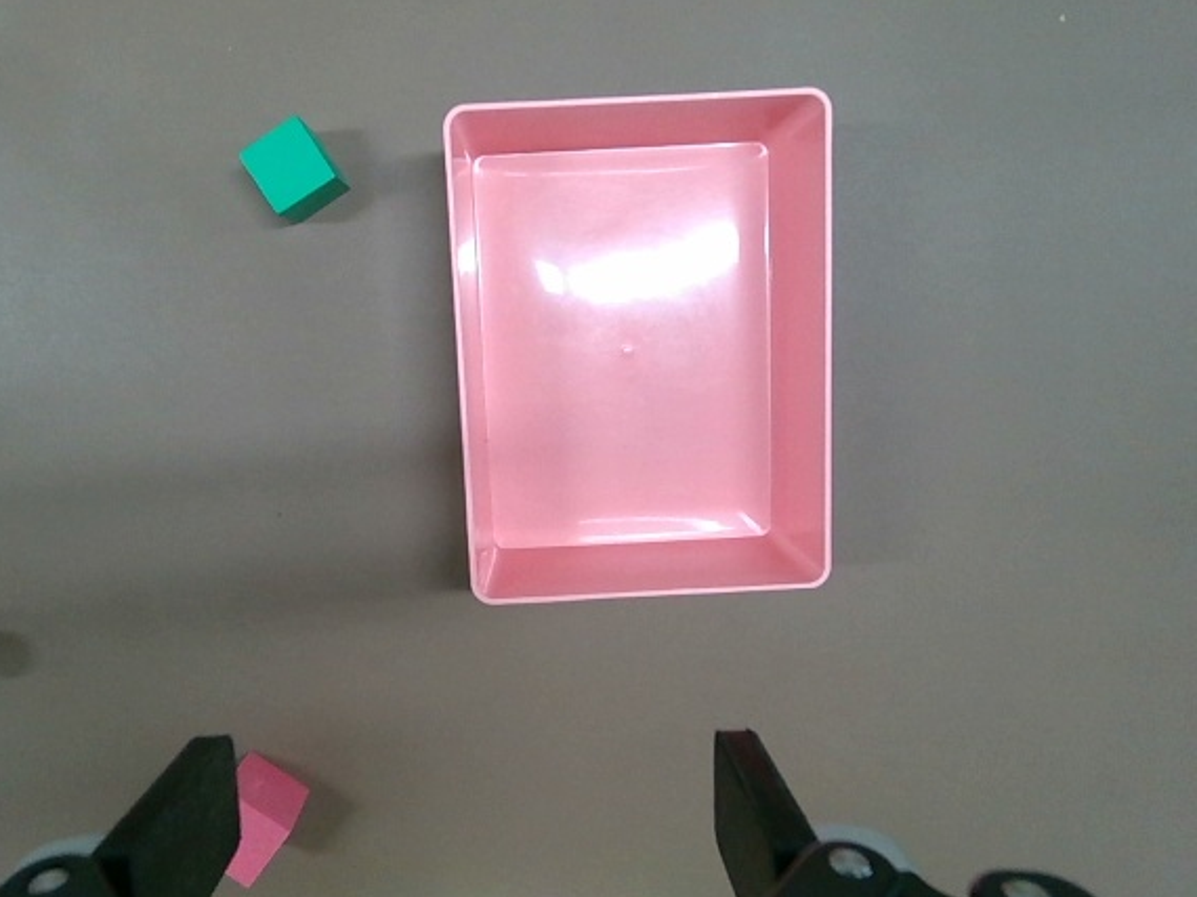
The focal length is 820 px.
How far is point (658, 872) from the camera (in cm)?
68.5
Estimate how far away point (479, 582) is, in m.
0.558
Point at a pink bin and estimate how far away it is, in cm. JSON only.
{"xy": [643, 244], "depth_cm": 60.8}
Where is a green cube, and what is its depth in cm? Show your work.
Location: (288, 162)
Edge pixels: (267, 133), (319, 209)
Span in the image = sqrt((319 - 267)^2 + (209 - 133)^2) = 92 px
Real span ≈ 6.1 cm
Distance = focal length * real span / span in the image = 820 * 6.1 / 92 = 54.4 cm
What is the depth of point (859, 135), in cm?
59.5
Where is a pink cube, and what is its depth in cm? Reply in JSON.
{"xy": [276, 797], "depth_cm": 64.0}
